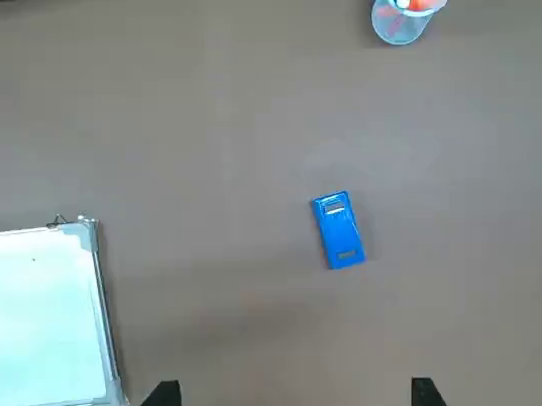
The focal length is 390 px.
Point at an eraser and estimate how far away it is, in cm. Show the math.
Location: (337, 229)
Opposite edges: (328, 194), (348, 266)
Size in pixels = √((348 − 328)² + (266 − 194)²) = 75 px
True size ≈ 10.9 cm
Distance from the camera = focal length × true size / size in pixels = 390 × 10.9 / 75 = 56.7 cm
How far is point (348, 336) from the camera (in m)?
0.617
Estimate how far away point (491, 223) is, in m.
0.604
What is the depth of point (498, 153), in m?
0.594
